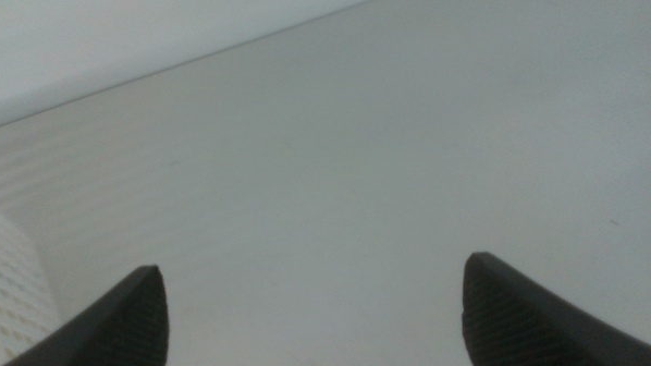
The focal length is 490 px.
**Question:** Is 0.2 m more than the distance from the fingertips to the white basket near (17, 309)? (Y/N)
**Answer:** N

